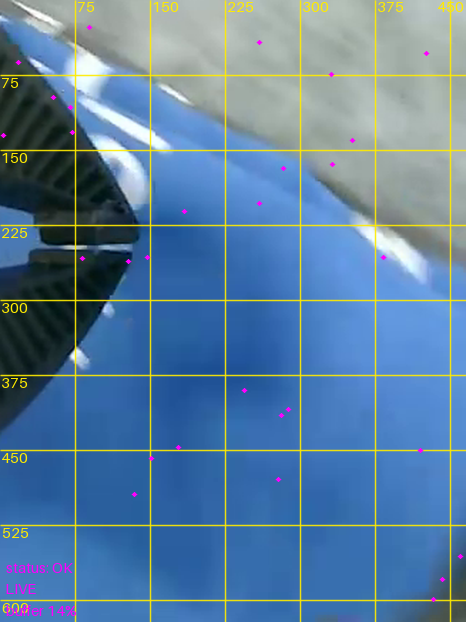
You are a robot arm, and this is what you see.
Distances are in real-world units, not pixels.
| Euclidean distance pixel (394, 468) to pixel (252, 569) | 1.6 inches. |
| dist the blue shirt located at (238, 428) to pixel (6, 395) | 2.7 inches. |
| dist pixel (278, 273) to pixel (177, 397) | 1.5 inches. |
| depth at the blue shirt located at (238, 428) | 6.0 inches. |
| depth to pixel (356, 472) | 5.7 inches. |
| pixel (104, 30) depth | 6.3 inches. |
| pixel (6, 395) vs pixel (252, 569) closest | Pixel (6, 395). |
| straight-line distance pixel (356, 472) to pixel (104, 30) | 4.9 inches. |
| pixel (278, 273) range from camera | 5.8 inches. |
